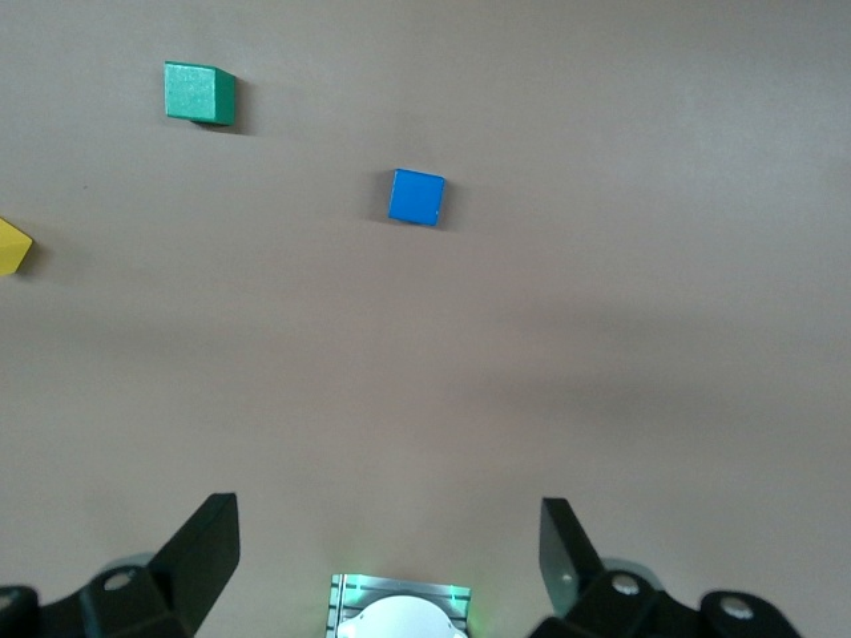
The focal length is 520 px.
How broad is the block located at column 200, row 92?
Around 6.3cm, I'd say.
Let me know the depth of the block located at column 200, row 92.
Roughly 48.7cm from the viewpoint.
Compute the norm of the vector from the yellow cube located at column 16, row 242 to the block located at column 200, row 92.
That's roughly 27.3cm.
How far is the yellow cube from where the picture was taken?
Depth: 55.3cm.
